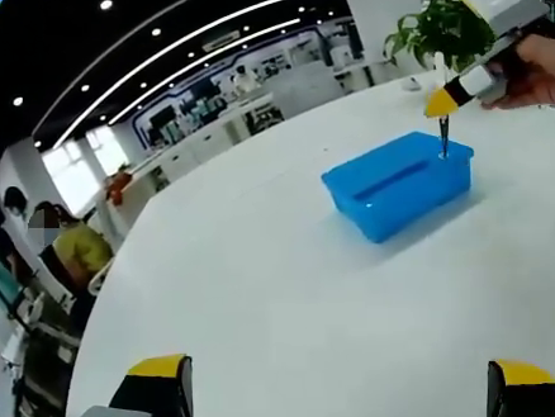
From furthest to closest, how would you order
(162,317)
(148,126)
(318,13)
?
(148,126) → (318,13) → (162,317)

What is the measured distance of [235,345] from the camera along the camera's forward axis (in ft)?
0.826

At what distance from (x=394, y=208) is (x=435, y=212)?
6.2 cm

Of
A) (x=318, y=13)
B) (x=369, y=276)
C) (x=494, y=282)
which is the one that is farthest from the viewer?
(x=318, y=13)

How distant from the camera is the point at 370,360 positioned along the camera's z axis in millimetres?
173

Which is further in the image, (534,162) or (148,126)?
(148,126)

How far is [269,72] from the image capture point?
482.1 centimetres

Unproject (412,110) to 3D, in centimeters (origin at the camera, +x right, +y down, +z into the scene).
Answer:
(33.3, -26.3, 59.7)

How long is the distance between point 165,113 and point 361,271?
5657mm

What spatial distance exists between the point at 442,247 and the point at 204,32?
575.5 centimetres

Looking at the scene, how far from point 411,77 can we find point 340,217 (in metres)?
0.740

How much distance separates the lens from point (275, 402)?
0.589 ft

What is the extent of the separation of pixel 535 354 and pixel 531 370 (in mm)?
107

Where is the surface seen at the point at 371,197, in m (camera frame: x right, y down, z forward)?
(0.126, -0.016, 0.344)

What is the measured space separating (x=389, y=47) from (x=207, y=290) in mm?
748

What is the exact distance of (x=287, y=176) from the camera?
55.1 centimetres

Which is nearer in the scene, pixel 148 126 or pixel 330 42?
pixel 330 42

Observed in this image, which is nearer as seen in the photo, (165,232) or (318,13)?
(165,232)

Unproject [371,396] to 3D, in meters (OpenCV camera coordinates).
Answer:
(0.061, 0.135, 0.149)

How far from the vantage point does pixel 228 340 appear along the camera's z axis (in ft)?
0.858

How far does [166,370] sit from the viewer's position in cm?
8.5

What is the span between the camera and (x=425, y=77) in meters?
0.916

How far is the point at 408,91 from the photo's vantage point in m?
0.786
